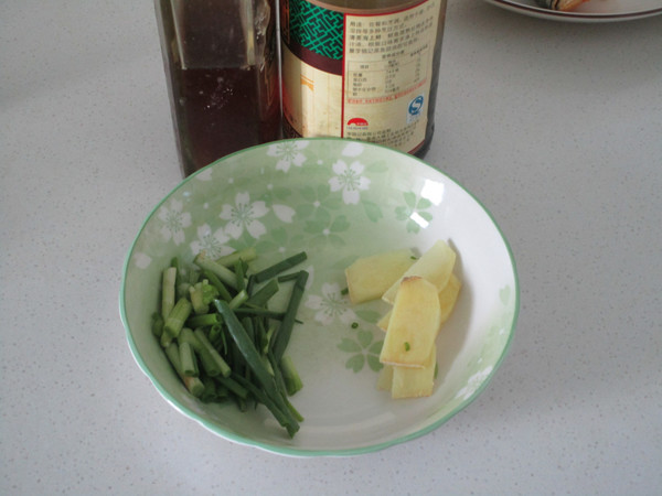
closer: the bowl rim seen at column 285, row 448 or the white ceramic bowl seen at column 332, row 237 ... the bowl rim
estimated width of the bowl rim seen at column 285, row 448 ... 14.2 cm
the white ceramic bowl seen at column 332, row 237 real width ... 16.6 cm
